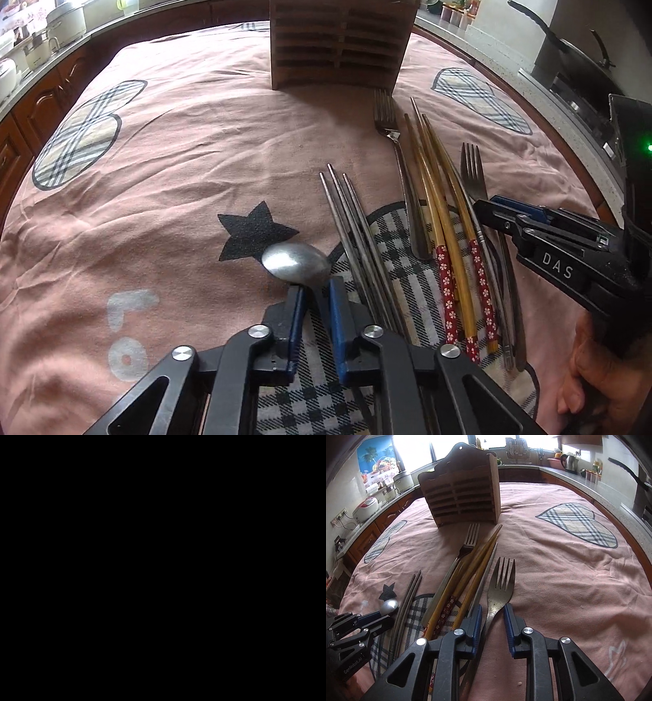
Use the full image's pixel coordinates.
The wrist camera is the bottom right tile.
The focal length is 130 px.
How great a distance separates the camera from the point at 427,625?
11.6 cm

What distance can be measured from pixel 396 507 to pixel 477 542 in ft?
4.34

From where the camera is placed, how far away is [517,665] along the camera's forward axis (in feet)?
0.30

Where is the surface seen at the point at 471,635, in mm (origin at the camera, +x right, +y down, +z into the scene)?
(-14, 40, 75)

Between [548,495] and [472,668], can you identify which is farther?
[548,495]

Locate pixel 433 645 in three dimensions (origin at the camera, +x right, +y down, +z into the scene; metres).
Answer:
(-0.037, 0.045, 0.065)

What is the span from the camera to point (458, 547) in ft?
0.64

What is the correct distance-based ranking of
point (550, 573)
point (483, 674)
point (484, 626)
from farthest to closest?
point (550, 573), point (484, 626), point (483, 674)

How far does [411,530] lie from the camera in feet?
0.89

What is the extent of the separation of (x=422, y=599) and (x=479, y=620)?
9.2 centimetres

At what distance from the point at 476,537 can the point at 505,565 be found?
0.08 m

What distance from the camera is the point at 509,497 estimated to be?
31.7 centimetres

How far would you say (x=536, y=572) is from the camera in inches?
5.72

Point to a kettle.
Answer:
(569, 461)

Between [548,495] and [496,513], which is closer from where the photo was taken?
[496,513]

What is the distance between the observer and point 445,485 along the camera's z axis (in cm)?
17.8

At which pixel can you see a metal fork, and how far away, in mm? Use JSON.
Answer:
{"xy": [501, 582], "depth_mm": 141}

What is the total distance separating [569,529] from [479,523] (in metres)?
0.18

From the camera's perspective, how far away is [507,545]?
0.18 metres
